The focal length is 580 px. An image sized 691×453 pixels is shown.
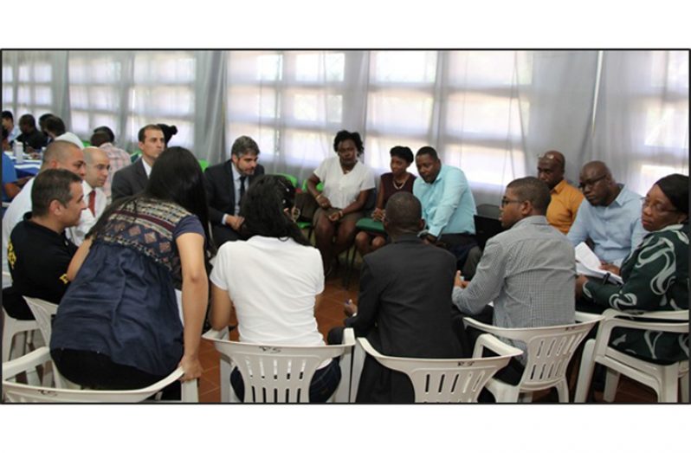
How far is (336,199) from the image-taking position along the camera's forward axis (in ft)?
17.2

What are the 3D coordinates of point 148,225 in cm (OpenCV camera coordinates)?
(-69, 0, 203)

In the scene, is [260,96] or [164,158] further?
[260,96]

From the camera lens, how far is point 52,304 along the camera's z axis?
2303mm

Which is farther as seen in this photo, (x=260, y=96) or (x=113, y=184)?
(x=260, y=96)

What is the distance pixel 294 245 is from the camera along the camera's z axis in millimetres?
2193

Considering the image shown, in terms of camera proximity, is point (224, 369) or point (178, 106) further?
point (178, 106)

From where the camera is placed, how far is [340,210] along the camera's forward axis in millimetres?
5152

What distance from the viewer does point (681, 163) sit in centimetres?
396

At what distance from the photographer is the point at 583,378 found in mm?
2689

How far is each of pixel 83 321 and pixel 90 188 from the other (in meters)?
1.69

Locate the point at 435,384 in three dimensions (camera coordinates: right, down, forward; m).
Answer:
(0.32, 0.56, 2.06)

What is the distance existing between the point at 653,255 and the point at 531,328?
64 centimetres

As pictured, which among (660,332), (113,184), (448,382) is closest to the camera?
(448,382)

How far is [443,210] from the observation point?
4293mm

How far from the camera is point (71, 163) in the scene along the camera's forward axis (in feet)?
10.5

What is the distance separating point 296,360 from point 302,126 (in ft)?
14.6

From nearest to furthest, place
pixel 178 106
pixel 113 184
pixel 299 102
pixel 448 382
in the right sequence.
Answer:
pixel 448 382 → pixel 113 184 → pixel 299 102 → pixel 178 106

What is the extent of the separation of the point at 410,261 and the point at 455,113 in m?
3.17

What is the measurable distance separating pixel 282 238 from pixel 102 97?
24.9ft

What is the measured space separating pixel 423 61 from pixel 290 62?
5.35ft

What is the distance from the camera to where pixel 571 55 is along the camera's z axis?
14.3 ft

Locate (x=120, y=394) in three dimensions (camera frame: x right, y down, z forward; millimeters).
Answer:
(-677, 506, 1754)
